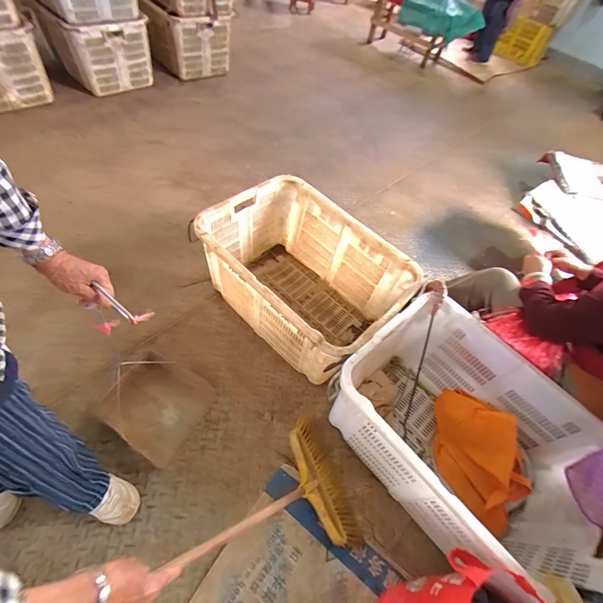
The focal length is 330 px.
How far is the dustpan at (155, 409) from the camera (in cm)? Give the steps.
Edges: (182, 365), (125, 442)
Real size ≈ 28.7 cm
Apparent size = √((182 − 125)² + (442 − 365)²) = 96 px
Distance = focal length × real size / apparent size = 330 × 28.7 / 96 = 98.7 cm
